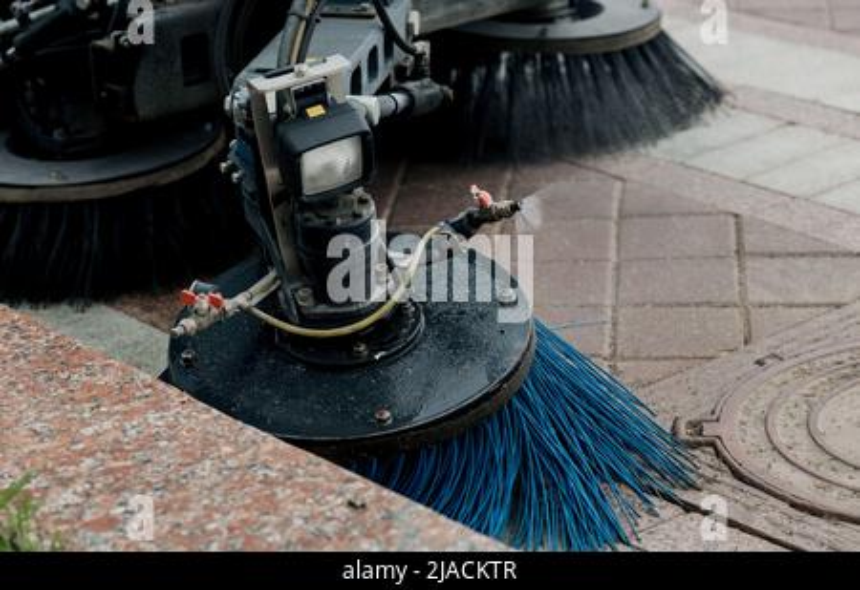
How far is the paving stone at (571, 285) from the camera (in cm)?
320.1
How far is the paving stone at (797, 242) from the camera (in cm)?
330.9
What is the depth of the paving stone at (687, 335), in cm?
295.9
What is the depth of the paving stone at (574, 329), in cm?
301.6
